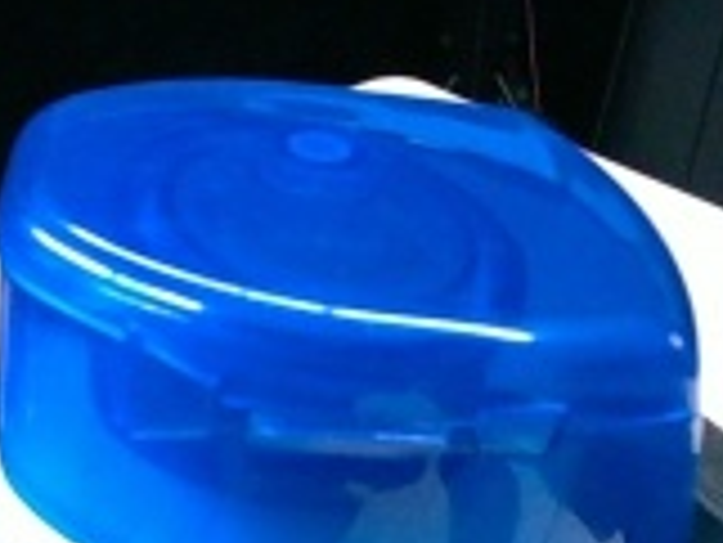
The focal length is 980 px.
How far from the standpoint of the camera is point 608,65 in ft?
4.872

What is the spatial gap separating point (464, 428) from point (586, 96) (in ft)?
5.002

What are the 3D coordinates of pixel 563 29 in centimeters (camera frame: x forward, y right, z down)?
(150.5, 28.0, -34.3)

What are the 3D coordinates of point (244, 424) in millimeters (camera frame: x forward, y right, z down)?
(60, -7, 9)

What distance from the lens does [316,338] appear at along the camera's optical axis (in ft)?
0.195

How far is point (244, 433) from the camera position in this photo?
6.0 cm

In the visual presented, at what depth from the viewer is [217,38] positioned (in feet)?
3.743

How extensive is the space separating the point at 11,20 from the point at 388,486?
969 mm

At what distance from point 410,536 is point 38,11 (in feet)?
3.229

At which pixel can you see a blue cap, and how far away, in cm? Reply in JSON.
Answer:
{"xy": [343, 361], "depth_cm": 6.0}

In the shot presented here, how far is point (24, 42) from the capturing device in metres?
0.952

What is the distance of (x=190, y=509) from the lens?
61 millimetres

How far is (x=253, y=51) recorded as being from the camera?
119.4 cm

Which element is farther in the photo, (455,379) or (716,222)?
(716,222)

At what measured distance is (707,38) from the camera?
1383mm
